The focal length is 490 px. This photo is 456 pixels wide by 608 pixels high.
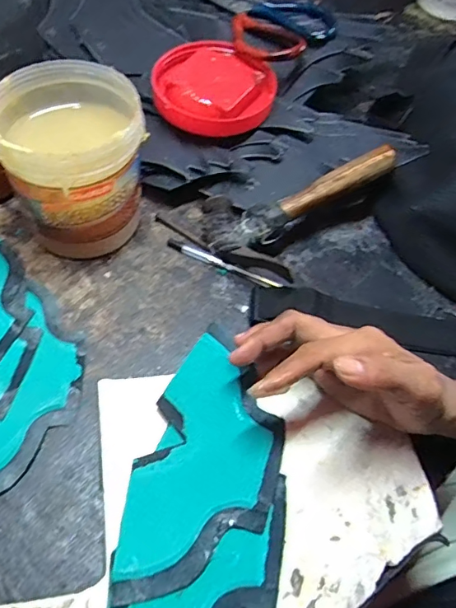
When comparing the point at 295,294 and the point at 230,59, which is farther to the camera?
the point at 230,59

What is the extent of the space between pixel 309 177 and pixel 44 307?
0.282 metres

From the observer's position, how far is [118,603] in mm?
283

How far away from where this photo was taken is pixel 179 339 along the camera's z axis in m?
0.414

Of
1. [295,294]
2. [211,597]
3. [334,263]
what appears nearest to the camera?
[211,597]

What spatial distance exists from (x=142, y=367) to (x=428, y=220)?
0.941 feet

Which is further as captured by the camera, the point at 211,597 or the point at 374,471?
the point at 374,471

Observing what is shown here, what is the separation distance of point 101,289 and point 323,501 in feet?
0.817

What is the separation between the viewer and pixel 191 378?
36.7 cm

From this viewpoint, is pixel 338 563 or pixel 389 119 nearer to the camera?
pixel 338 563

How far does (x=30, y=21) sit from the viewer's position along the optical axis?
1.923 feet

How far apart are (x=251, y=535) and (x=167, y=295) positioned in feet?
0.687

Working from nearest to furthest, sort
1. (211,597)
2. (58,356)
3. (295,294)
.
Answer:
(211,597), (58,356), (295,294)

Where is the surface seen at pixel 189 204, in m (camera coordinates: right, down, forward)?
(-0.040, -0.102, 0.494)

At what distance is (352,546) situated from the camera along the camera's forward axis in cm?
32.3

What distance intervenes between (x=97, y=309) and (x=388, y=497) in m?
0.268

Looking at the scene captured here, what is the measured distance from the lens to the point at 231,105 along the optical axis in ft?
1.527

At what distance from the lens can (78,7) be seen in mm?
558

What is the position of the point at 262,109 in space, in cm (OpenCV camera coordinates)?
(3.3, -19.2, 48.1)

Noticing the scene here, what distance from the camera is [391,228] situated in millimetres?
486

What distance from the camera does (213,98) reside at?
46.5cm

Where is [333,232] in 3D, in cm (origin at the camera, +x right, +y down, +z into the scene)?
(10.5, -7.2, 49.7)

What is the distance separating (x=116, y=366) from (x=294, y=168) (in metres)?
0.260
